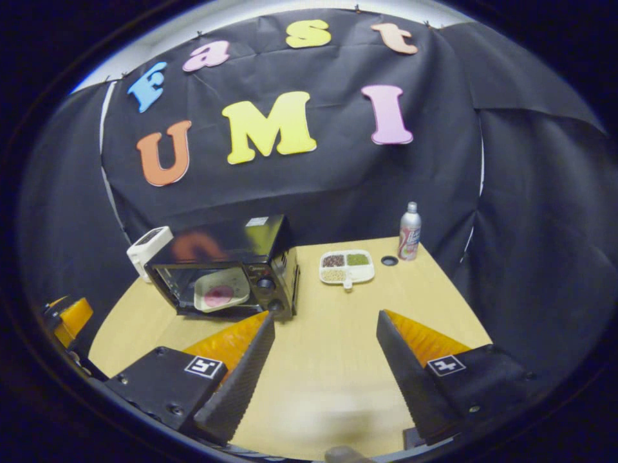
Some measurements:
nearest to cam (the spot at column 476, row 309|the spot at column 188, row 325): the spot at column 188, row 325
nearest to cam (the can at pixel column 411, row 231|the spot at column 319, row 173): the can at pixel column 411, row 231
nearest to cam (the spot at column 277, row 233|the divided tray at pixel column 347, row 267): the spot at column 277, row 233
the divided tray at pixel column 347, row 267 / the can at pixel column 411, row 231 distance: 22.5 cm
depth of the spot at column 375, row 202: 78.9 cm
